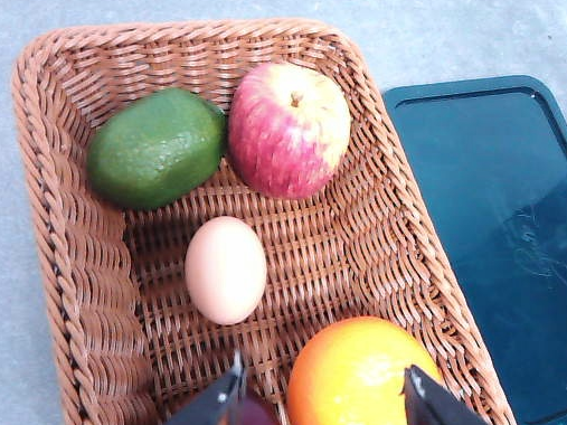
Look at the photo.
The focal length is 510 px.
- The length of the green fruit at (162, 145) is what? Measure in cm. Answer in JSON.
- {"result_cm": 8.3}
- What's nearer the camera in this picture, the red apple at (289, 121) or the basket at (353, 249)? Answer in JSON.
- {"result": "red apple"}
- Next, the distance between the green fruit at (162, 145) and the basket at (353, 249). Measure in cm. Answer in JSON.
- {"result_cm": 12.9}
